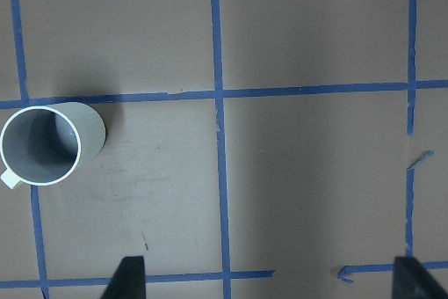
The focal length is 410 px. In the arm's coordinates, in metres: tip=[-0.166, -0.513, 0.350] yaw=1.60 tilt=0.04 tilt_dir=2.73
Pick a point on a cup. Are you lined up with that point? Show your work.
Cup: pixel (47, 141)
Going straight down, the gripper lands at: (241, 144)
Error right in the picture ≈ -0.242 m
Error up in the picture ≈ 0.010 m
Picture right, in the arm's axes = (cos(yaw), sin(yaw)) = (cos(1.60), sin(1.60)) = (-0.029, 1.000)
Picture up, in the arm's axes = (-sin(yaw), cos(yaw)) = (-1.000, -0.029)
Move = error right × picture right + error up × picture up = -0.242 × (-0.029, 1.000) + 0.010 × (-1.000, -0.029) = (-0.003, -0.242) m
Goal = tip + move = (-0.166, -0.513) + (-0.003, -0.242) = (-0.169, -0.755) m
Distance to move = √((-0.003)² + (-0.242)²) = 0.242 m
Lined up (within 0.02 m)? 0.242 ≥ 0.02, so no
